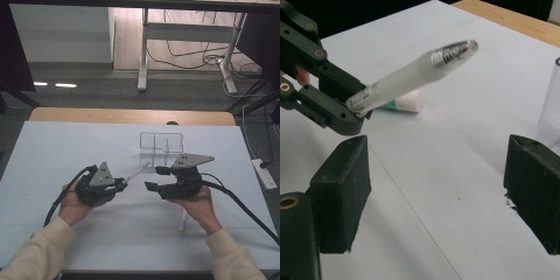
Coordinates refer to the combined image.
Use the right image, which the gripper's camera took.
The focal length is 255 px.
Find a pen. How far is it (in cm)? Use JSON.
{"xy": [419, 72], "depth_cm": 10.0}
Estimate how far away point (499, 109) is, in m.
0.28
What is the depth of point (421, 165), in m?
0.24
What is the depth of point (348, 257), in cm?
19.0
